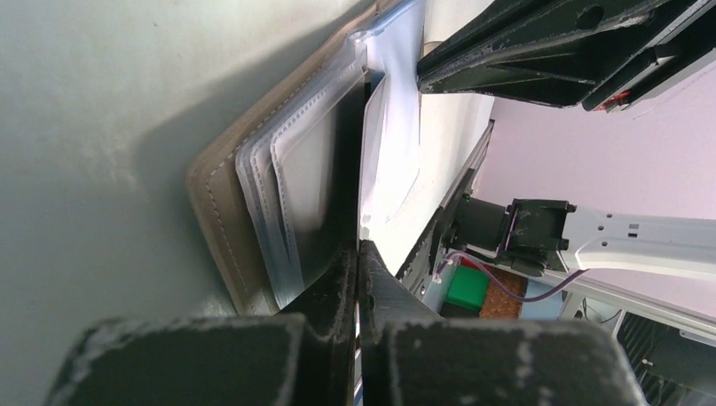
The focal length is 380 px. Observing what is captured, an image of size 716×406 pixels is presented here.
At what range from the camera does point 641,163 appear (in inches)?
26.29

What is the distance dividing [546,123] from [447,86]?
615mm

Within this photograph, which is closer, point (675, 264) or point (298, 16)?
point (298, 16)

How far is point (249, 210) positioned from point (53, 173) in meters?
0.04

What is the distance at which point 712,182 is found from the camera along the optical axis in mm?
632

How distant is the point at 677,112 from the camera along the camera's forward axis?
2.004 feet

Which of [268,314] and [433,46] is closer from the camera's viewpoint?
[268,314]

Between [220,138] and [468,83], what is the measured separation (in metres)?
0.14

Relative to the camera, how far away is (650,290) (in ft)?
2.56

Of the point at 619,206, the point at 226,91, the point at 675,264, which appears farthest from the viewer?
the point at 619,206

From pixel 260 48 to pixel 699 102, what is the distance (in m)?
0.76

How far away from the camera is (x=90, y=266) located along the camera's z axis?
0.07 meters

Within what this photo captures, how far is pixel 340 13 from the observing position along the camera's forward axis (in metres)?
0.12

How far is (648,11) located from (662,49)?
22 mm

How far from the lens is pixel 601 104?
17.9 cm

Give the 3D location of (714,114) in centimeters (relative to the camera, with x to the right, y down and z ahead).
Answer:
(56.4, -14.0, 59.1)

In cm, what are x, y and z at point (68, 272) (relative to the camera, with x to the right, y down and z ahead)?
(-5.2, 1.2, 6.8)

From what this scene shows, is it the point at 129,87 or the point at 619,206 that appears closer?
the point at 129,87

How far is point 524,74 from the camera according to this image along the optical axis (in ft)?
0.60

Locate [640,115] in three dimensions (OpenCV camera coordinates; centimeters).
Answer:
(48.0, -15.0, 63.7)

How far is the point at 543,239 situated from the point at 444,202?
0.402 ft

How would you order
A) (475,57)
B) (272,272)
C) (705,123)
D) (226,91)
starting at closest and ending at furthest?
(226,91) → (272,272) → (475,57) → (705,123)

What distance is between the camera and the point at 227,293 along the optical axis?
0.11 m
